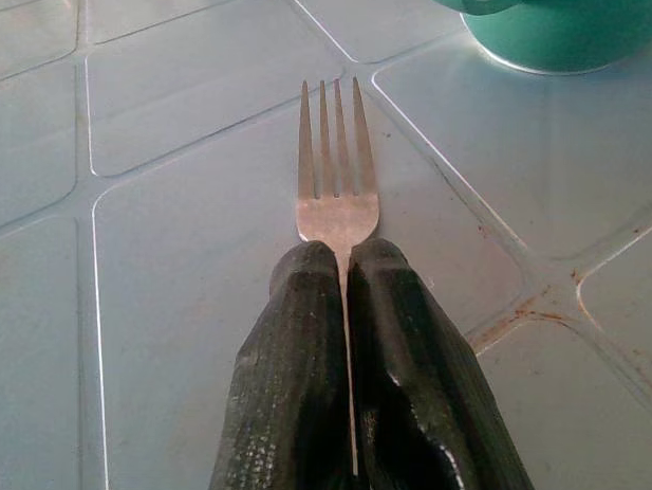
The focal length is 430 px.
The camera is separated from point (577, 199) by 4.5 inches.
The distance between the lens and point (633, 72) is 5.4 inches.
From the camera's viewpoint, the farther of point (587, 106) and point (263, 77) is point (263, 77).
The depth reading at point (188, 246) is 4.7 inches.
